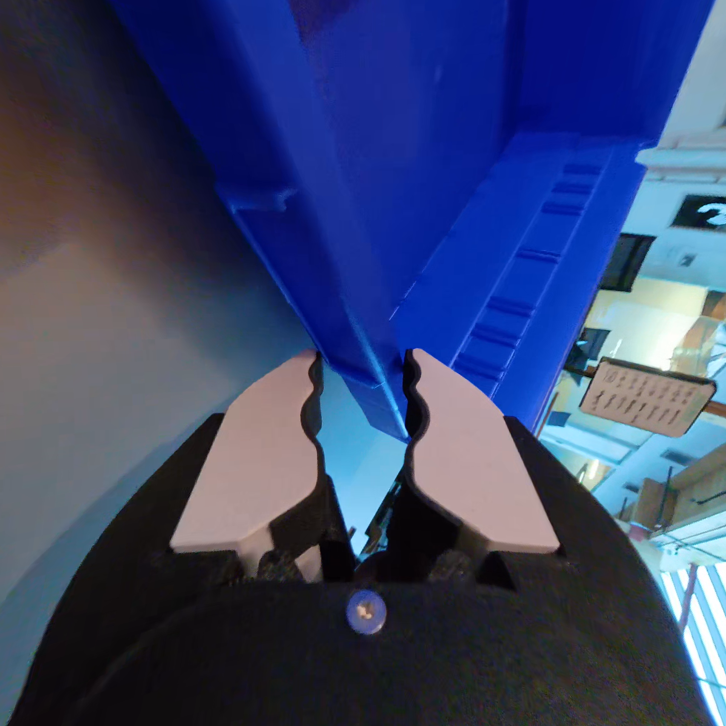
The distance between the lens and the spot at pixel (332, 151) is 7.5cm.
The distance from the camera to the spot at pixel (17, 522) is 9.1cm.
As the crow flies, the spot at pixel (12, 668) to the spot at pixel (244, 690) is 12.1cm.
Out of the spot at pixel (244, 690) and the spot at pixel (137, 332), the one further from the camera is the spot at pixel (137, 332).
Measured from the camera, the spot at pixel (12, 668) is 10.1cm away.
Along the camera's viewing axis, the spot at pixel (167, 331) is 10.8cm out.
